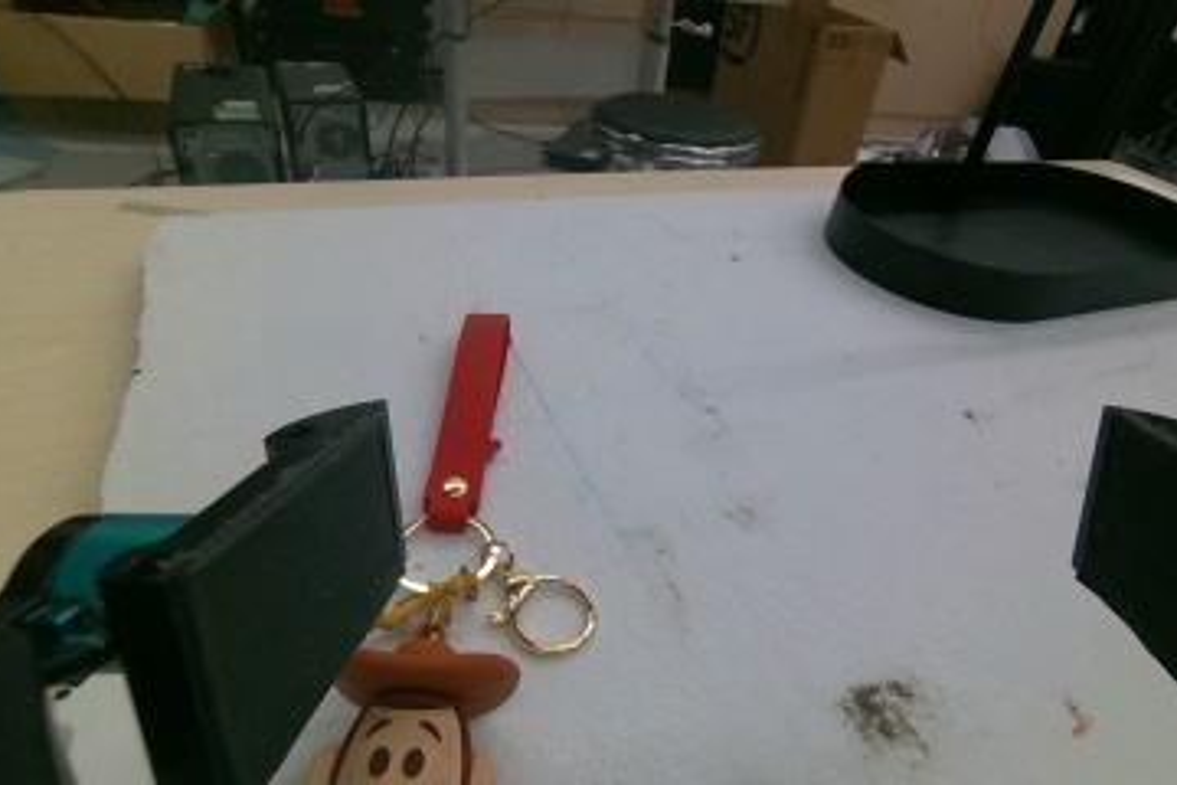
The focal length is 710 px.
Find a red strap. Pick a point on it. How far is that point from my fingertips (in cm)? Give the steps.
Where the fingertips would meet: at (727, 439), depth: about 11.4 cm
Red strap: at (465, 446), depth: about 23.2 cm
Ahead = object depth - fingertip depth = 23.2 - 11.4 = 11.8 cm
Right of the fingertips: about -7.5 cm
Down from the fingertips: about 1.0 cm
Straight-line distance = sqrt(ahead^2 + right^2 + down^2) = sqrt(11.8^2 + (-7.5)^2 + 1.0^2) = 14.0 cm
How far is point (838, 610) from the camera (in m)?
0.210
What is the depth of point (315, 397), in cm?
25.3
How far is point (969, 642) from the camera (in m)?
0.208
